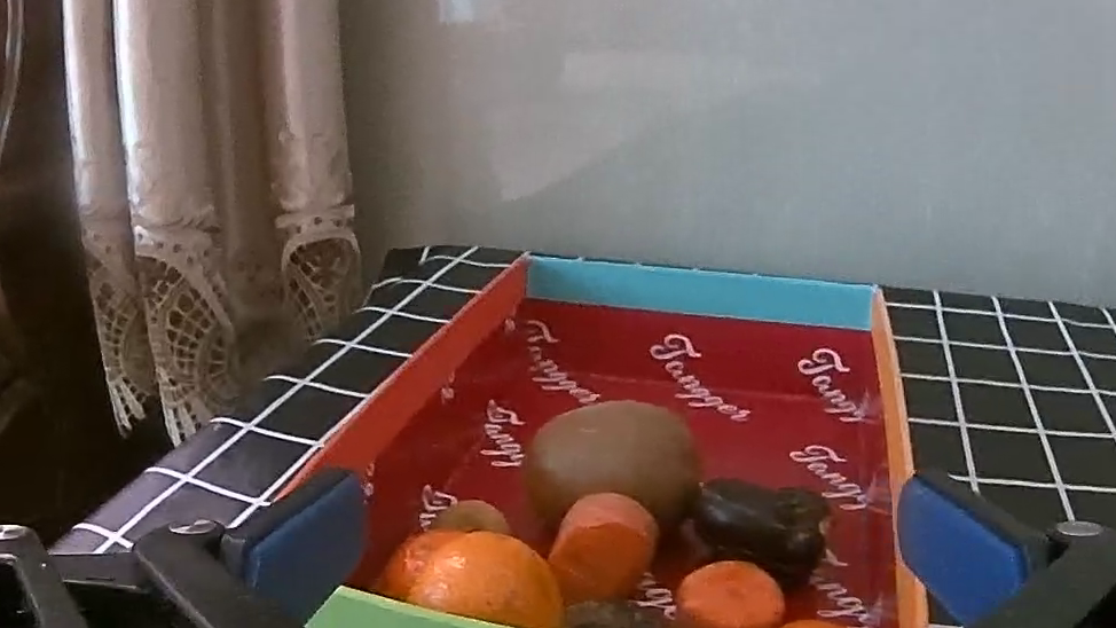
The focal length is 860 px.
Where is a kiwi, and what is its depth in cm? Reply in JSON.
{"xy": [633, 449], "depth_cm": 26.9}
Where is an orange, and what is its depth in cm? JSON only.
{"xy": [493, 579], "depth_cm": 18.6}
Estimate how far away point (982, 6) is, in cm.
48.0
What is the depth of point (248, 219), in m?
0.575
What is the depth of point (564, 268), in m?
0.387
